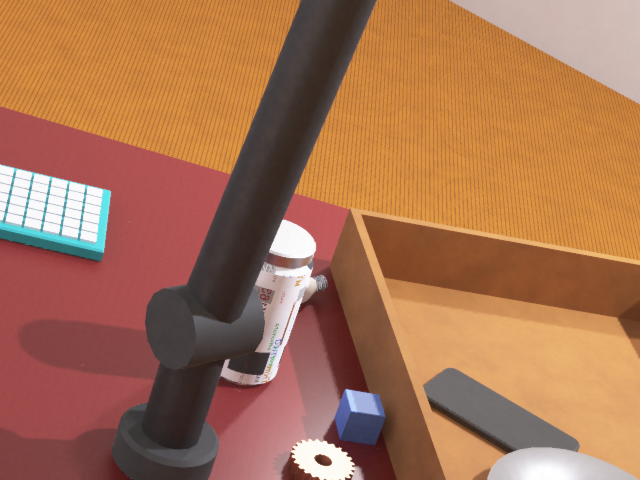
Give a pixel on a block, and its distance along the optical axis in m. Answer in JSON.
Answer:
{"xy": [359, 417], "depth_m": 1.589}

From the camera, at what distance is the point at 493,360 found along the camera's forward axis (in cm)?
180.3

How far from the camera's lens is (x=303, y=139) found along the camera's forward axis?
1.30 m

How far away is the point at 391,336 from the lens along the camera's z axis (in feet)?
5.42

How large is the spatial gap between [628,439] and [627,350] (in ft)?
0.59

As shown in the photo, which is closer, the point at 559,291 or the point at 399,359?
the point at 399,359

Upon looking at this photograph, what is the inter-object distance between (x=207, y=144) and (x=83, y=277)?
235.4cm

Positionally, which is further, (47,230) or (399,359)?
(47,230)

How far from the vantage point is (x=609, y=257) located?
192.7 centimetres

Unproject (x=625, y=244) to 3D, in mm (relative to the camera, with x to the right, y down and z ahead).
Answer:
(752, 11, 4259)

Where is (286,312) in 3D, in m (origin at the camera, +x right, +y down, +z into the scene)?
(-0.031, 0.067, 1.594)

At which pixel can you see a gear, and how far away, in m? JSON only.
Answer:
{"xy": [319, 462], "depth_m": 1.553}

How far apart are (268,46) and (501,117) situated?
66.4 cm

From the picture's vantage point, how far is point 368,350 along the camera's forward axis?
67.26 inches

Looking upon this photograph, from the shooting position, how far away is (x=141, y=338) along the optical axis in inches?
64.88

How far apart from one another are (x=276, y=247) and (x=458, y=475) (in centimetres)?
27.2

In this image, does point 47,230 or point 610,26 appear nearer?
point 47,230

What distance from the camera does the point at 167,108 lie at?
415.2 cm

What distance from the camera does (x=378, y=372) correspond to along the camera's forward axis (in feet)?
5.48
